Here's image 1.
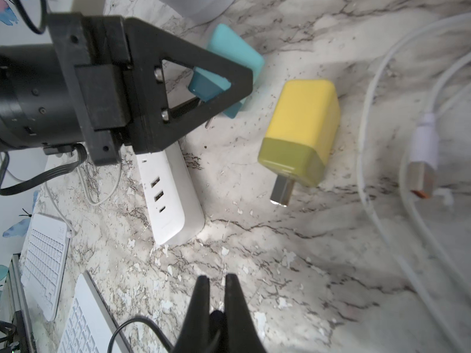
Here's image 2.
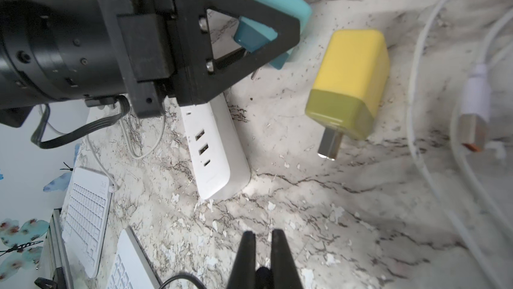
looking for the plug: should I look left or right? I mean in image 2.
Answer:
Right.
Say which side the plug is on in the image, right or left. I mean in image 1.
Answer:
Right.
